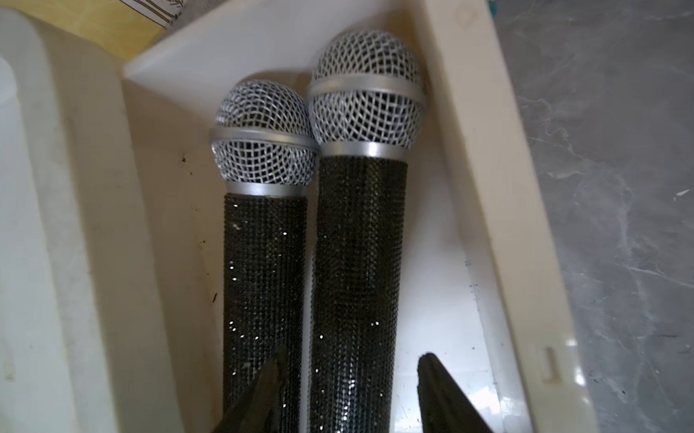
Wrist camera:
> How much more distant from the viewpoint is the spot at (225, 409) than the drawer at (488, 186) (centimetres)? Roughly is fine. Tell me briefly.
About 5 cm.
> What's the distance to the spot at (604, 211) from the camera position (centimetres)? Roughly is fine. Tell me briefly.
Close to 23 cm.
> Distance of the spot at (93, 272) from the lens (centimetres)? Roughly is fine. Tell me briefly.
9 cm, roughly.
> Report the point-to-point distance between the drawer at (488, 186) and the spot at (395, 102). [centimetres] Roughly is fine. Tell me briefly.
roughly 5 cm
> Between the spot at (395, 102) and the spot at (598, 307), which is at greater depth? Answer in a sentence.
The spot at (598, 307) is deeper.
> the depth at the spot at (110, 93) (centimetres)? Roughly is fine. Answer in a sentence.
The depth is 11 cm.
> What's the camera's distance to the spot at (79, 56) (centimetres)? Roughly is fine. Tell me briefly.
Depth: 10 cm.
